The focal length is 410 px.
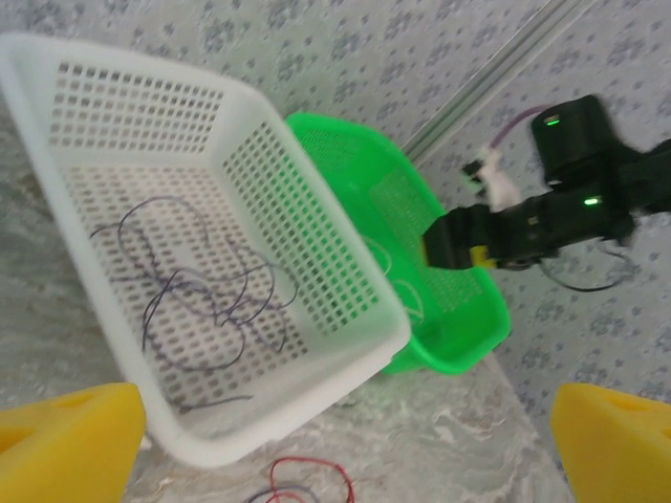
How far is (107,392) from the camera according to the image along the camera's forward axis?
83 millimetres

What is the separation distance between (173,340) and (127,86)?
237mm

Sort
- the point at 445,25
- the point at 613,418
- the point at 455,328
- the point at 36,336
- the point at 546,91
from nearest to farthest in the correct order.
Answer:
the point at 613,418 → the point at 36,336 → the point at 455,328 → the point at 445,25 → the point at 546,91

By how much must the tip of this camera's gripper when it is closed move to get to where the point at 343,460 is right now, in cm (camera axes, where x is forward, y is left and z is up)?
(30.3, -0.1, -16.7)

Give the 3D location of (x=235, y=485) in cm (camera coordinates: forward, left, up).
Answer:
(32.1, 8.3, -18.4)

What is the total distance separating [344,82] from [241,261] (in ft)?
1.24

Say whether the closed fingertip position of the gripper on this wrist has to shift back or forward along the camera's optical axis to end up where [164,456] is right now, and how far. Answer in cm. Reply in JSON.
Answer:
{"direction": "forward", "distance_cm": 20.9}

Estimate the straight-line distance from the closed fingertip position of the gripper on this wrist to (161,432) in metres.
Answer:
0.16

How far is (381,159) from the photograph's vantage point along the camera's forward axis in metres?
0.68

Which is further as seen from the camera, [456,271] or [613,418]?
[456,271]

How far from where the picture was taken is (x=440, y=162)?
867mm

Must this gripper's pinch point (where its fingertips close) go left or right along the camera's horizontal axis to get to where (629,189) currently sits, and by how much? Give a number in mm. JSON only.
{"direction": "right", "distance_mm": 238}

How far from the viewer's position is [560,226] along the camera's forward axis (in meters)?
0.38

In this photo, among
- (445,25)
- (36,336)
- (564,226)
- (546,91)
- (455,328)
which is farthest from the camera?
(546,91)

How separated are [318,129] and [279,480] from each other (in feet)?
1.39

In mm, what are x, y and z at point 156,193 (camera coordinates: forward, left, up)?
(429, 193, 62)

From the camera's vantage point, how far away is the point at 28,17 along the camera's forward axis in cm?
42.5

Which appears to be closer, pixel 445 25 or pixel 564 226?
pixel 564 226

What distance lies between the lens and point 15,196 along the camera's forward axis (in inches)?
13.39

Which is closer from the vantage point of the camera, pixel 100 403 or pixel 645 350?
pixel 100 403

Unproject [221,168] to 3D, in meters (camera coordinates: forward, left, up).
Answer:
(0.503, 0.145, 0.103)

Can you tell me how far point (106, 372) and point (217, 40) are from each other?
423 mm

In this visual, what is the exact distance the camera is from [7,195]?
0.34 meters

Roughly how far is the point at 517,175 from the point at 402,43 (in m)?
0.32

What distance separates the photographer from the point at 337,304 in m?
0.45

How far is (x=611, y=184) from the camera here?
0.35 m

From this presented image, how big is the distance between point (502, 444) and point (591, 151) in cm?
41.7
